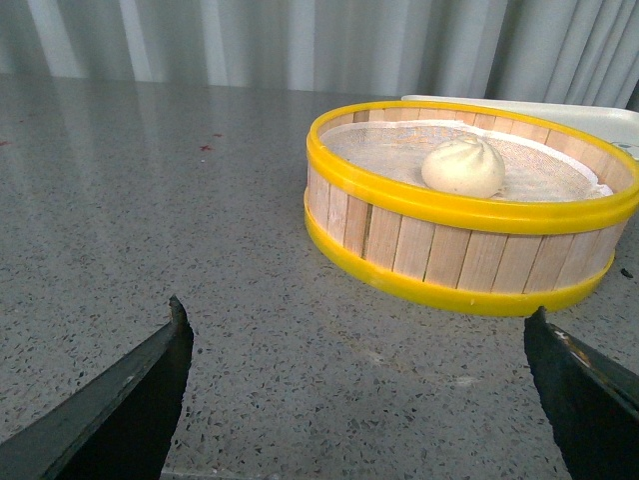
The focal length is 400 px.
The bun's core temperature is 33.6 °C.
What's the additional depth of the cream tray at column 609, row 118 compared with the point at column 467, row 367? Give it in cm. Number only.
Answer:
45.1
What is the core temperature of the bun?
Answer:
33.6 °C
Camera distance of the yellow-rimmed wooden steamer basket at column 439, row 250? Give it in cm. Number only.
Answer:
20.8
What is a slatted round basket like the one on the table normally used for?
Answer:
It is normally used for steaming food such as buns and dumplings.
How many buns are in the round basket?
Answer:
Just one
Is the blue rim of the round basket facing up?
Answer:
The rim is facing up, but it is yellow, not blue.
